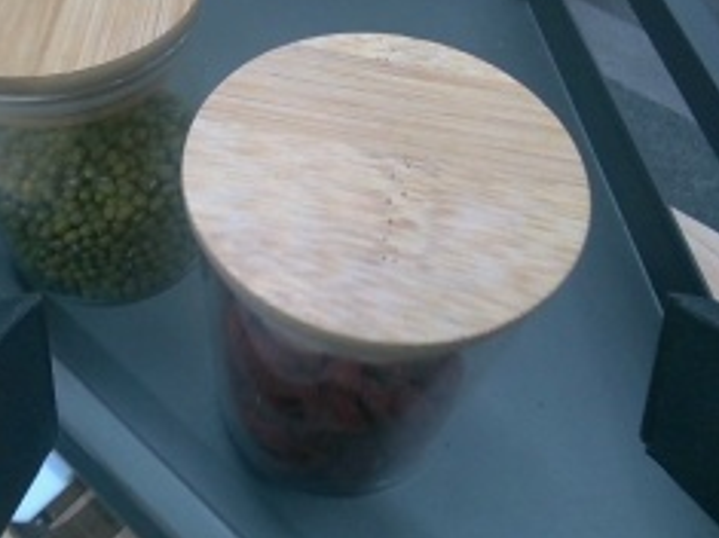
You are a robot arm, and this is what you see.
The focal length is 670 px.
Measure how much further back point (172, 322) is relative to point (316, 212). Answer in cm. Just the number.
7.6
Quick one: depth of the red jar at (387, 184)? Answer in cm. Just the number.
10.5
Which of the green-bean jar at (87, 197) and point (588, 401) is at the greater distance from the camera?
point (588, 401)
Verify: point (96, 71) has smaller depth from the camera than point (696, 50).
Yep
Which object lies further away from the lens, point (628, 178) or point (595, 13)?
point (595, 13)
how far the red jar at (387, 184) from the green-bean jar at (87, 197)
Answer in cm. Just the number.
7.6
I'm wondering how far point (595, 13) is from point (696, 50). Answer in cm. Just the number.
155.0
